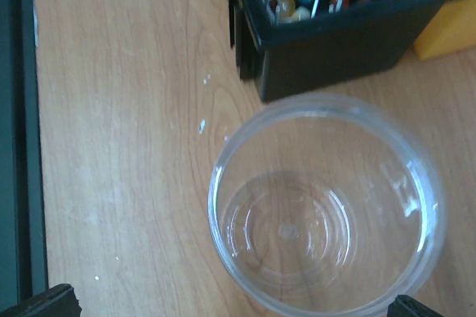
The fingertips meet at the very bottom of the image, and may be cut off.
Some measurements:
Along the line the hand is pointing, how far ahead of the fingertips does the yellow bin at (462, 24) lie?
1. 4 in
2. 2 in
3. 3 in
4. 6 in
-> 4.
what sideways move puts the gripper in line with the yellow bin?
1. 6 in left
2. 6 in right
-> 2.
